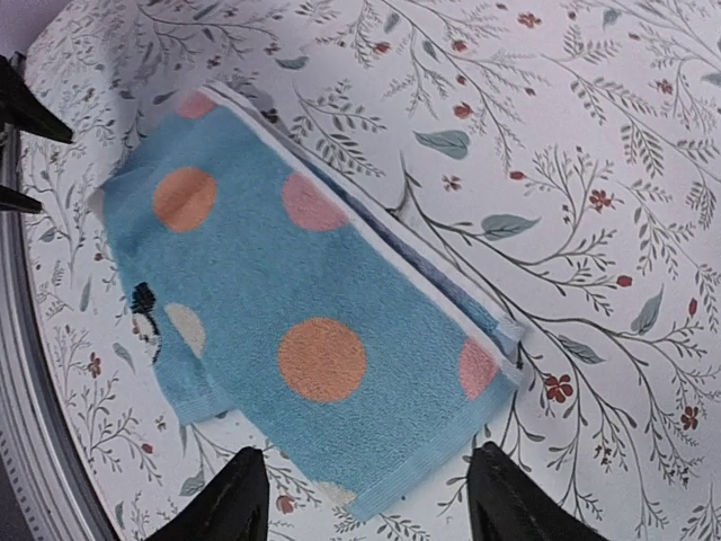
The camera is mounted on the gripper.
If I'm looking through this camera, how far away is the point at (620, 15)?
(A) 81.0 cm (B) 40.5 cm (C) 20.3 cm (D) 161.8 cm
(C) 20.3 cm
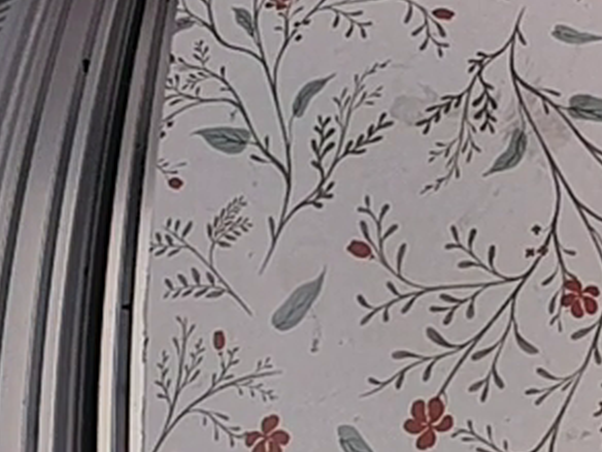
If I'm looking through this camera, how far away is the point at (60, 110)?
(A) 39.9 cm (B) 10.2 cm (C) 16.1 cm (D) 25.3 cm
(A) 39.9 cm
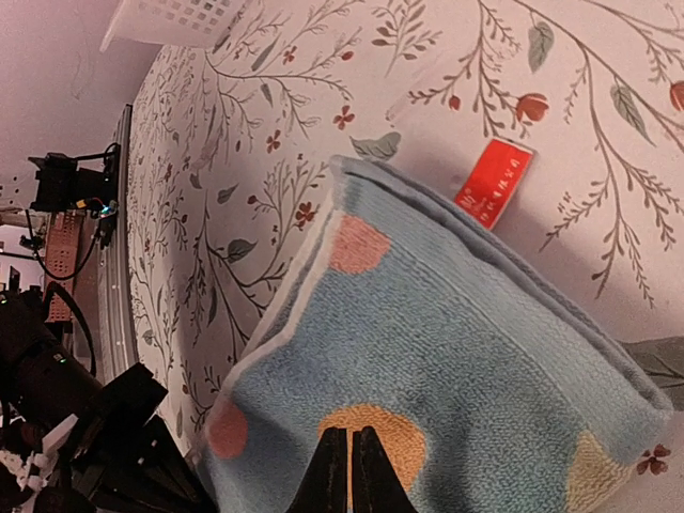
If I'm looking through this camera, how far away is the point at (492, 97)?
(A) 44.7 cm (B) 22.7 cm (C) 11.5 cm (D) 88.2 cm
(C) 11.5 cm
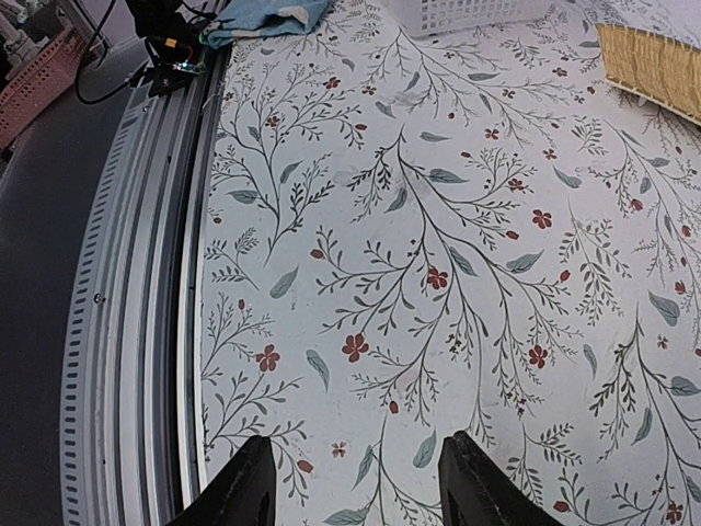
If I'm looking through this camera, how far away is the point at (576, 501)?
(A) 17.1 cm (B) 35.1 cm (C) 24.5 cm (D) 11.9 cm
(A) 17.1 cm
